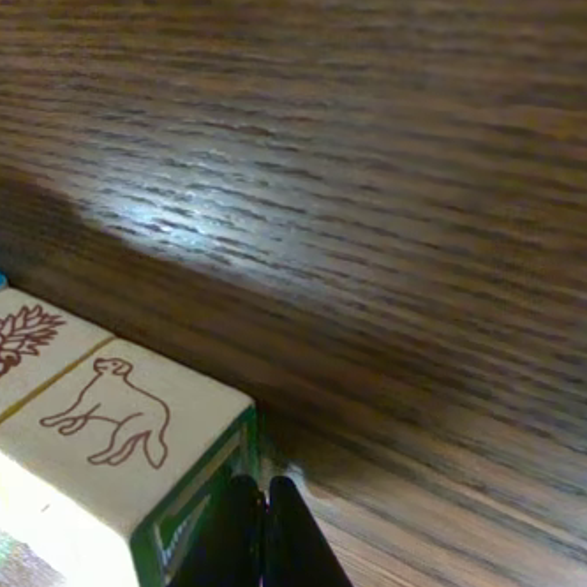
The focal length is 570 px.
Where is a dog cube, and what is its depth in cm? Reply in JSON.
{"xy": [115, 453], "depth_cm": 8.0}
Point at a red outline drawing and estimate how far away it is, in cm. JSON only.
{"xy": [124, 404], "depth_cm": 8.9}
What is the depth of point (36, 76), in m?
0.084
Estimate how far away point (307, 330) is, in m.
0.078
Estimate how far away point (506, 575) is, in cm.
8.0
